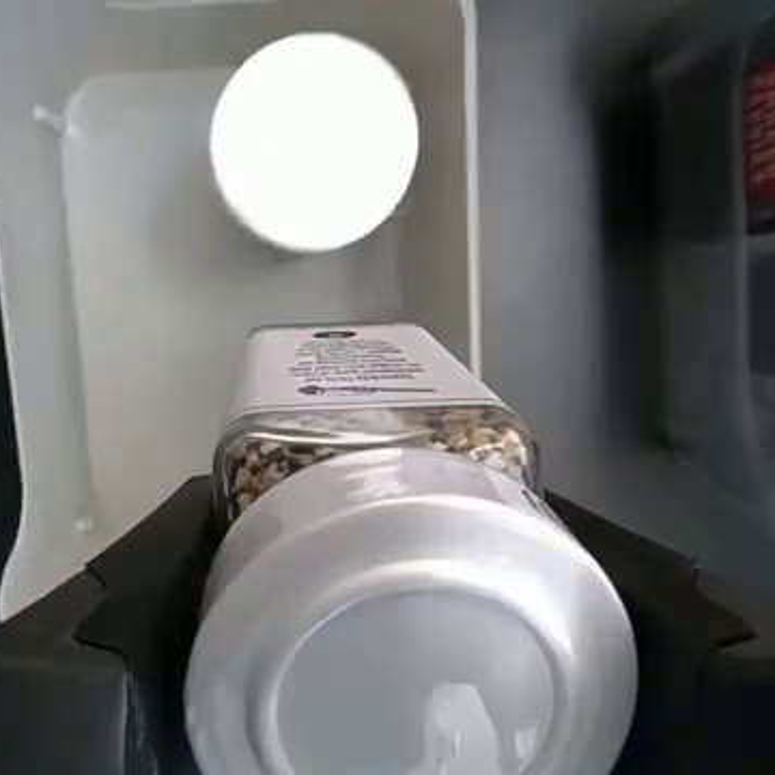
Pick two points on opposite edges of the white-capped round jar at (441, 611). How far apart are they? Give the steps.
Physical size ≈ 4.3 cm
Edge pixels: (203, 611), (625, 611)
Size in the image = 625 - 203 = 422 px
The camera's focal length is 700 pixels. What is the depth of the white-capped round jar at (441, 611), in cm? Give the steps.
Distance from the camera = focal length · physical size / size in the image = 700 · 4.3 / 422 = 7.1 cm
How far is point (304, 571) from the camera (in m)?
0.071
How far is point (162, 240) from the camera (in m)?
0.268
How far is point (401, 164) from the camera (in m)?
0.162
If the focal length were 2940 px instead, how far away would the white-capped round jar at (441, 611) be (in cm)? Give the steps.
Distance from the camera = focal length · physical size / size in the image = 2940 · 4.3 / 422 = 30.0 cm
